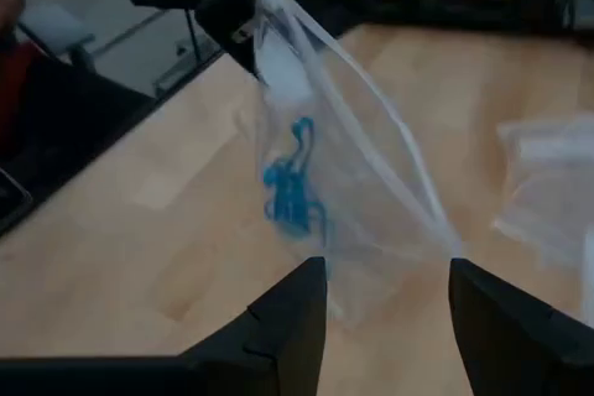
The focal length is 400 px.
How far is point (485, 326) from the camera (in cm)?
8.2
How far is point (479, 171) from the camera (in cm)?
33.0
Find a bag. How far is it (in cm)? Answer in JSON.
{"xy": [385, 239], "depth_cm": 29.1}
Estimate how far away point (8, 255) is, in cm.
33.2
